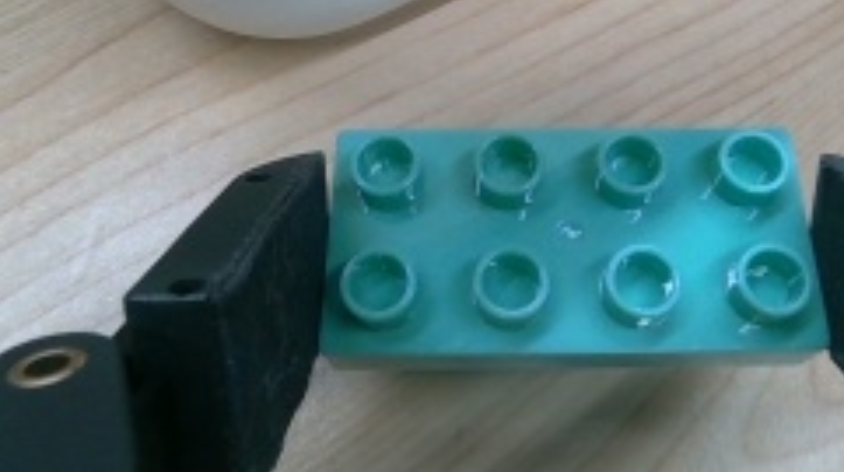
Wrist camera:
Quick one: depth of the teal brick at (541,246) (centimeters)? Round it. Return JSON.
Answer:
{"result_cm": 9}
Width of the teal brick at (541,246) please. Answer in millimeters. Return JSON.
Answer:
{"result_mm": 29}
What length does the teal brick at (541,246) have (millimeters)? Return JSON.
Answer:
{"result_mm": 59}
